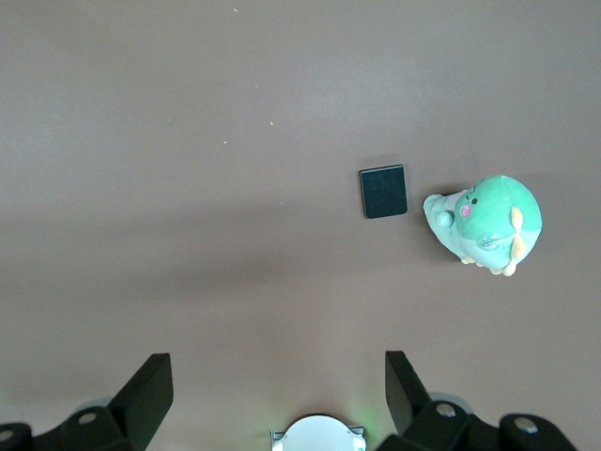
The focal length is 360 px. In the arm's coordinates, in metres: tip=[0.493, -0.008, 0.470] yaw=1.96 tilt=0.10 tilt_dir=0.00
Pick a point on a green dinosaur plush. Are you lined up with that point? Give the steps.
Green dinosaur plush: pixel (488, 221)
Spot straight below the gripper: (304, 205)
Error right in the picture ≈ 0.238 m
Error up in the picture ≈ 0.003 m
Picture right, in the arm's axes = (cos(yaw), sin(yaw)) = (cos(1.96), sin(1.96)) = (-0.379, 0.925)
Picture up, in the arm's axes = (-sin(yaw), cos(yaw)) = (-0.925, -0.379)
Move = error right × picture right + error up × picture up = 0.238 × (-0.379, 0.925) + 0.003 × (-0.925, -0.379) = (-0.093, 0.219) m
New position = tip + move = (0.493, -0.008) + (-0.093, 0.219) = (0.400, 0.211) m
Length of the move = √((-0.093)² + 0.219²) = 0.238 m
Lined up (within 0.02 m)? 0.238 ≥ 0.02, so no
